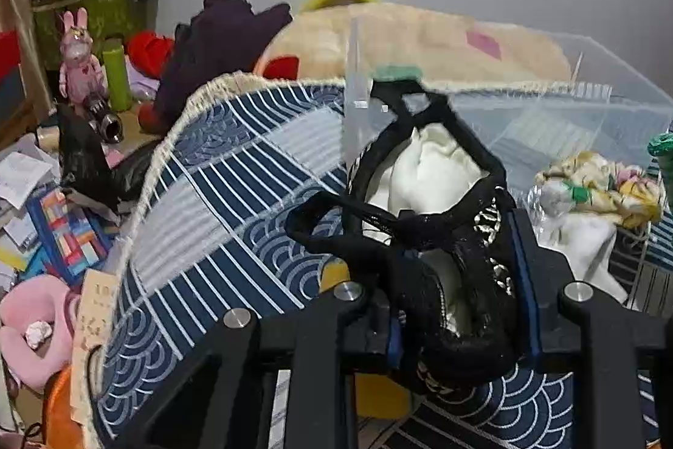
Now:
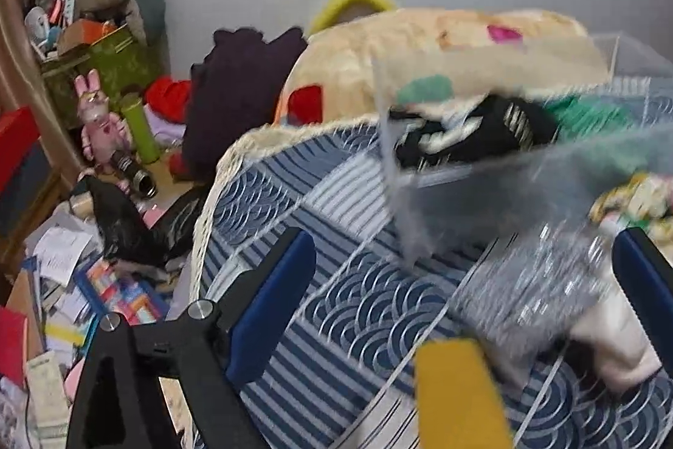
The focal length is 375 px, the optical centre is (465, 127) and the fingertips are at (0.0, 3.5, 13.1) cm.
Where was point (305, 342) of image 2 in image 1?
[235, 258]
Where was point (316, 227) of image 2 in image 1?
[271, 160]
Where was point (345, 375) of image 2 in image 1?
[269, 294]
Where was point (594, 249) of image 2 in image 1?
[530, 199]
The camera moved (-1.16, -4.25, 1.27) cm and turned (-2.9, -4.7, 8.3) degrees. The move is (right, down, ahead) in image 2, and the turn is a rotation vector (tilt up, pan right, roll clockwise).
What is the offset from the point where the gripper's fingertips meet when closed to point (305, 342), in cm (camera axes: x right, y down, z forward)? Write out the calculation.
In image 1: (235, 258)
Lens distortion: too large to triangulate
Depth ≈ 18.0 cm
Right of the camera ≈ -9.4 cm
Down from the camera ≈ 12.7 cm
Offset = (right, down, depth) - fingertips = (-9.4, 12.7, 18.0) - (0.0, 3.5, 13.1) = (-9.4, 9.2, 4.9) cm
Between the fingers? no
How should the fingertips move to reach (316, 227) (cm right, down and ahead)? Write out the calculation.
In image 1: (271, 160)
Lens distortion: large, but it mostly cancels out here
Without the rotation = (271, 160) rotated by (2.9, 4.7, -8.3) degrees = (314, 164)
Shift in y = 164 - 227 = -63 px
Pixels from centre = 164 - 127 = 37 px
Depth = (focal length × move down - pixels from centre × move ahead) / shift = (375 × (-4.25) - 37 × 1.27) / (-63) = (-1593.75 - 46.99) / (-63) = -1640.74 / (-63) = 26.0 cm
Right of the camera ≈ -11.2 cm
Down from the camera ≈ 7.6 cm
Offset = (right, down, depth) - fingertips = (-11.2, 7.6, 26.0) - (0.0, 3.5, 13.1) = (-11.2, 4.1, 12.9) cm
Between the fingers? no
